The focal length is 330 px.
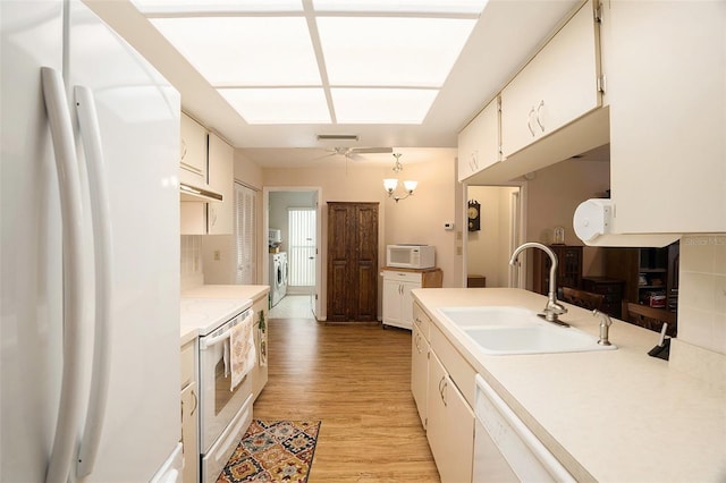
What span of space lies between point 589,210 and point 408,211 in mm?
3875

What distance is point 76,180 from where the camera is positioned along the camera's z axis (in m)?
0.56

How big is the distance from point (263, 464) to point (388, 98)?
231cm

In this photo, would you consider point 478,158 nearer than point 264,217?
Yes

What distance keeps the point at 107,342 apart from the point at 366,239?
4.20 meters

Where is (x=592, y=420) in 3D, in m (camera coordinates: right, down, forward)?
(0.53, 0.41, 0.75)

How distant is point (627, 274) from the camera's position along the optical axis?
3803mm

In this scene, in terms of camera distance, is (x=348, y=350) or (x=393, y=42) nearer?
(x=393, y=42)

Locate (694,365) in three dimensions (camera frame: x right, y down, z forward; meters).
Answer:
(0.97, 0.36, 0.95)

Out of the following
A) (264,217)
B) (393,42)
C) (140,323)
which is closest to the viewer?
(140,323)

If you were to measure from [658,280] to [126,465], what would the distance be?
198 inches

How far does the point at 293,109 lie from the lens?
2.21 m

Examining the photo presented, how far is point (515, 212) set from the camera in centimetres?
465

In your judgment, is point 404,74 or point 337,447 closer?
point 404,74

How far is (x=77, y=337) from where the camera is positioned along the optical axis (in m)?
0.56

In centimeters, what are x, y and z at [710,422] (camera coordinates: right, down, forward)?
(78, 41, 73)

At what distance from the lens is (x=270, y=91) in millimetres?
1926

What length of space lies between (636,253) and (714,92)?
3.87m

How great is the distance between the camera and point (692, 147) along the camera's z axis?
2.35 ft

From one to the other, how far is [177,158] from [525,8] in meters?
1.33

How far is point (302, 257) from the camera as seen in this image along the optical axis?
7582 millimetres

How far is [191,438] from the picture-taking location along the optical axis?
58.6 inches

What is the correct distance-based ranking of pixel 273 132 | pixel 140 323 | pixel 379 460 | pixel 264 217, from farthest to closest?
pixel 264 217 > pixel 273 132 > pixel 379 460 > pixel 140 323
